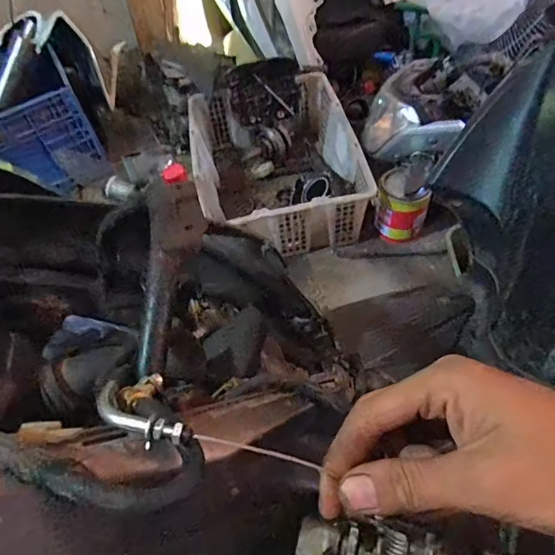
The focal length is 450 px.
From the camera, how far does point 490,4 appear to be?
1034 millimetres

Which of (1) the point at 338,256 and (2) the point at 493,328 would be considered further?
(1) the point at 338,256

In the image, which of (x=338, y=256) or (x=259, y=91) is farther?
(x=259, y=91)

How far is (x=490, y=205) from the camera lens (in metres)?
0.61

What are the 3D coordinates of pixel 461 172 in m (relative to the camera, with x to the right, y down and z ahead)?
(0.258, -0.147, 0.633)

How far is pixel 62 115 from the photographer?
43.18 inches

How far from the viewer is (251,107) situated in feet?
3.76

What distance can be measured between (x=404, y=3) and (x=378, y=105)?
33.5 centimetres

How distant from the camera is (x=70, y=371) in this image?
0.30m

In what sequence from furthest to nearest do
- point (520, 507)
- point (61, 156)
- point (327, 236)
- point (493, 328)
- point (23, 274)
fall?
point (61, 156), point (327, 236), point (493, 328), point (23, 274), point (520, 507)

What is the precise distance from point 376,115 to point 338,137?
9.8 cm

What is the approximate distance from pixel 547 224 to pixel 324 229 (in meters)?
0.52

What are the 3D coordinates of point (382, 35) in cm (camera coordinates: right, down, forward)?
(28.4, -65.3, 121.7)

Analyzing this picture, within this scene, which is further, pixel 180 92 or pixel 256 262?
pixel 180 92

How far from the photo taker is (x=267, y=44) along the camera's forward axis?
45.10 inches

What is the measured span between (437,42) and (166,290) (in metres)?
1.23

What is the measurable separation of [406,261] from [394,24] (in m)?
0.66

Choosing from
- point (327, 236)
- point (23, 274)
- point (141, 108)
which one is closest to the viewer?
point (23, 274)

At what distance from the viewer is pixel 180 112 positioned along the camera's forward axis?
118.2cm

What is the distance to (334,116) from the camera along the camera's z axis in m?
1.06

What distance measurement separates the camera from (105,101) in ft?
4.03

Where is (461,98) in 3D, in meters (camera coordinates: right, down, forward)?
(0.489, -0.476, 1.200)

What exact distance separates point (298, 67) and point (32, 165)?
0.69 m
